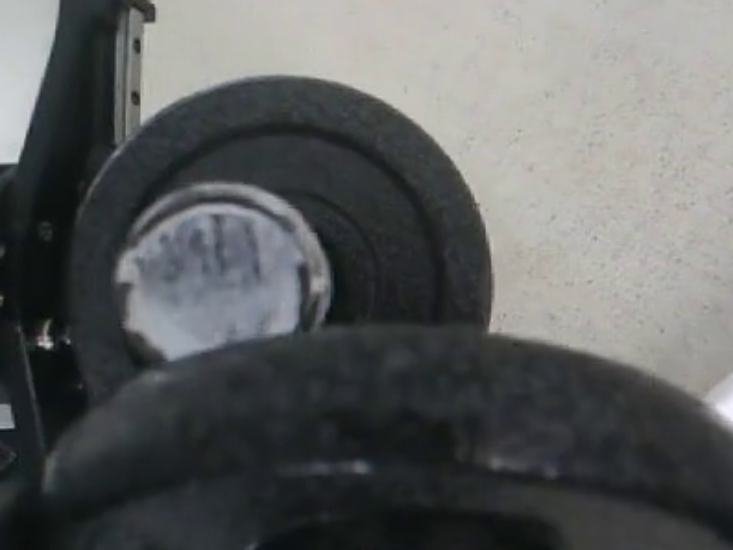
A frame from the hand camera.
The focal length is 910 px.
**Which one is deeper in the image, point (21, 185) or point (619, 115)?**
point (619, 115)

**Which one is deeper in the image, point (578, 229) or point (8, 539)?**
point (578, 229)

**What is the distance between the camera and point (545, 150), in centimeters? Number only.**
34.3

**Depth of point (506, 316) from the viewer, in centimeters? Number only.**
35.2

